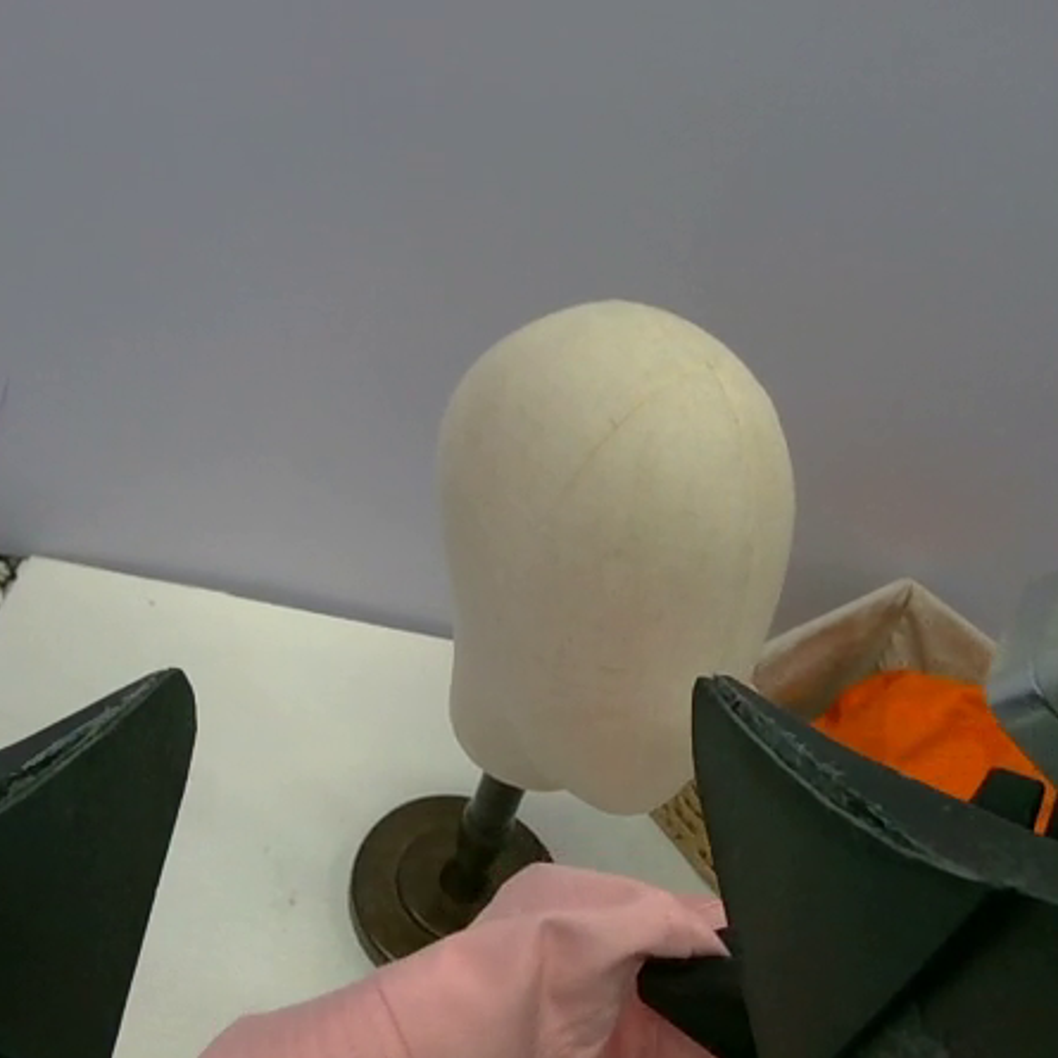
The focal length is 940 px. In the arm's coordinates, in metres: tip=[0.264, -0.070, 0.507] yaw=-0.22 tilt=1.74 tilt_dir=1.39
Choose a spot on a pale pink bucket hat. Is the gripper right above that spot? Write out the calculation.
Pale pink bucket hat: at (483, 1023)
Spot straight below the gripper: (337, 1029)
Error right in the picture: about 0.035 m
Error up in the picture: about 0.002 m
Picture right, in the arm's axes = (cos(yaw), sin(yaw)) = (cos(-0.22), sin(-0.22)) = (0.976, -0.218)
Picture up, in the arm's axes = (-sin(yaw), cos(yaw)) = (0.218, 0.976)
Move = error right * picture right + error up * picture up = 0.035 * (0.976, -0.218) + 0.002 * (0.218, 0.976) = (0.035, -0.006) m
New position = tip + move = (0.264, -0.070) + (0.035, -0.006) = (0.299, -0.076) m
Distance to move = sqrt(0.035^2 + (-0.006)^2) = 0.036 m
Lined up (within 0.02 m)? 0.036 >= 0.02, so no
